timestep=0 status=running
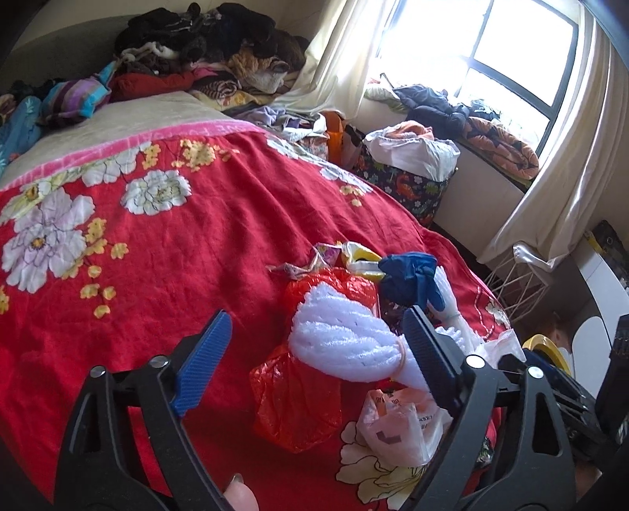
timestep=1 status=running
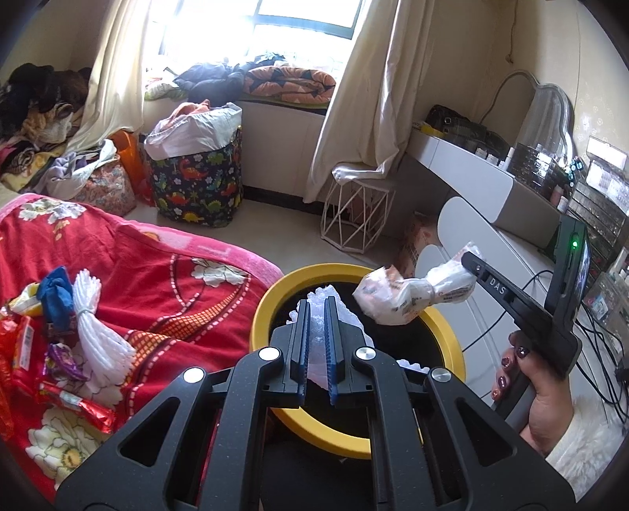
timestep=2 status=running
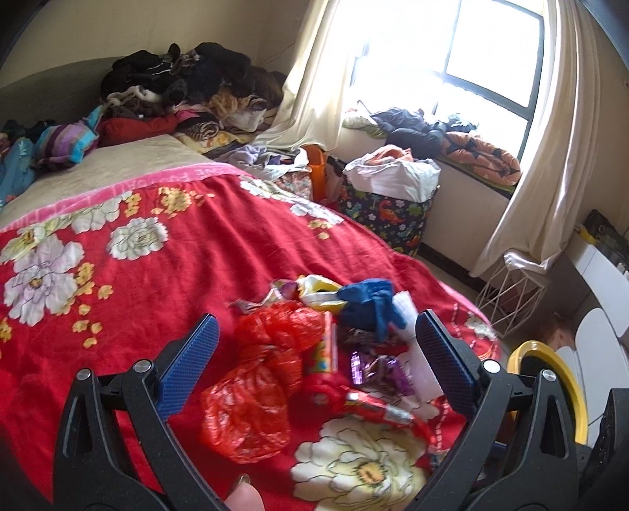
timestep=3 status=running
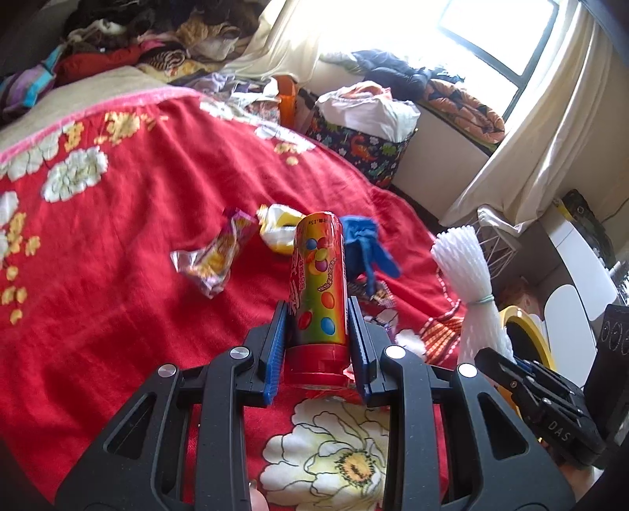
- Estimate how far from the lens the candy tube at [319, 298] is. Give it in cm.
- 10.5 cm
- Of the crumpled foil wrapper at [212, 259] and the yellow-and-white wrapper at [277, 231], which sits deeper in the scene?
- the yellow-and-white wrapper
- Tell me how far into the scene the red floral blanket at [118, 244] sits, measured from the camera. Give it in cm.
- 15.1 cm
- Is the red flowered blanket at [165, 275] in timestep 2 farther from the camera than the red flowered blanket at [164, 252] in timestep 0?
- yes
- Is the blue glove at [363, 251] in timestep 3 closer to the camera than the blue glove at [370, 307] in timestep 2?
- yes
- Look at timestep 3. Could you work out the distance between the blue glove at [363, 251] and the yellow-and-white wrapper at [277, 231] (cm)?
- 7.2 cm
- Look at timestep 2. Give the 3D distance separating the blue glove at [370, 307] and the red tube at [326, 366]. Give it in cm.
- 8.8 cm
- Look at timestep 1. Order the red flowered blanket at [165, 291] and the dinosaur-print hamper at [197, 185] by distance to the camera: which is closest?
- the red flowered blanket
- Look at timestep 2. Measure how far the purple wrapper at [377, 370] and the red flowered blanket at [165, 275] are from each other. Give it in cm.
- 26.3 cm
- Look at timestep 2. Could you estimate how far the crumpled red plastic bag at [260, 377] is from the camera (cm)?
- 15.2 cm
